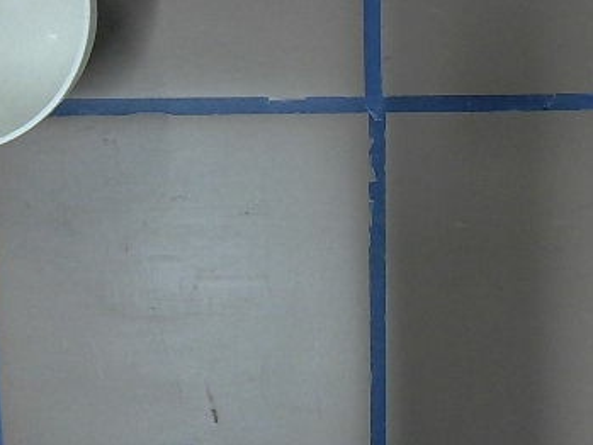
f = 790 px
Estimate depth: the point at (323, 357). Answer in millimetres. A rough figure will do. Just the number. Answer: 499
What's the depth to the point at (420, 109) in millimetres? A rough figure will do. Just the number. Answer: 461
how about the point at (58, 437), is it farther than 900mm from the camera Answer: No
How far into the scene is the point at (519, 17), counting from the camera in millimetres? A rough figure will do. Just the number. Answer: 444
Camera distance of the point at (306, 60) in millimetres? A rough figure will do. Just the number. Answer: 460
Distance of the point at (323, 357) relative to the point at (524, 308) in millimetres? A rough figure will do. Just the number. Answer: 129
